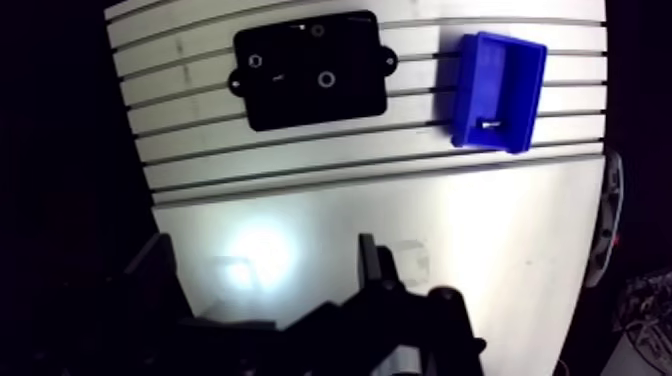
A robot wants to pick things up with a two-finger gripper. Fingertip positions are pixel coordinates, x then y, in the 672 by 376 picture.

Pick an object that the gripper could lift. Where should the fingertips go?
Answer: [[453, 79], [480, 90]]

